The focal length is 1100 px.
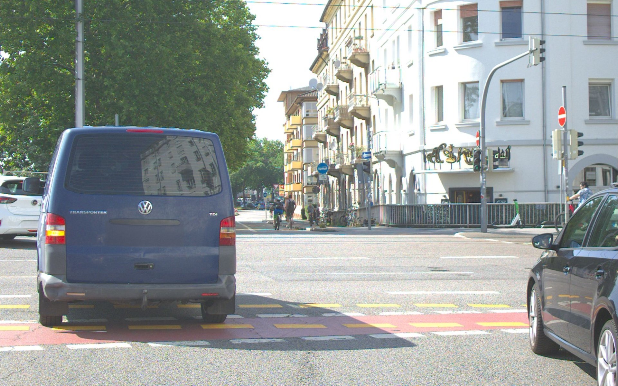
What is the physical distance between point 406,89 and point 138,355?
4873cm

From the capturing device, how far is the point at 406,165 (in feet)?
195

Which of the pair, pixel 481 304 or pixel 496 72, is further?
pixel 496 72

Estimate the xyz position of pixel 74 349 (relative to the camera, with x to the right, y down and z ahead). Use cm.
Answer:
(-195, 134, 927)

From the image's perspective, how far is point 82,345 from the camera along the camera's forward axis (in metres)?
9.56

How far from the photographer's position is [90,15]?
145ft

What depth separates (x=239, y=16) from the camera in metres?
56.5

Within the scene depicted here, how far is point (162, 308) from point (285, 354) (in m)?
1.33

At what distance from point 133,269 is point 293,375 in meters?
2.25

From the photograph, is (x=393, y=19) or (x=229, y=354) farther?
(x=393, y=19)

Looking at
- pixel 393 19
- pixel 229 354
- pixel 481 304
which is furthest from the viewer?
pixel 393 19

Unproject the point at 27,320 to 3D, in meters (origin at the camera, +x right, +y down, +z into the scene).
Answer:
(-2.84, 1.33, 11.21)

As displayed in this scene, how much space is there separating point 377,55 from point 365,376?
206 feet

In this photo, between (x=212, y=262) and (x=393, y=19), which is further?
(x=393, y=19)

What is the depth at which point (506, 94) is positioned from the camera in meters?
47.9

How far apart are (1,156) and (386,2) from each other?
27.8 m

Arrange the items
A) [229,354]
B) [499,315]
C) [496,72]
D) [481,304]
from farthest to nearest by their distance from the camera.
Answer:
1. [496,72]
2. [481,304]
3. [499,315]
4. [229,354]

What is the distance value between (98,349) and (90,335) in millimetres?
943

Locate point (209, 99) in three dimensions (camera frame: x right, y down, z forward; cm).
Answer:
(-404, -367, 4547)

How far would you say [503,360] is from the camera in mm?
9036

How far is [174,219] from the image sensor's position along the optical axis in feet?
32.5

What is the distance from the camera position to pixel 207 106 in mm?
45474

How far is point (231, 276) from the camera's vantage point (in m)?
10.1
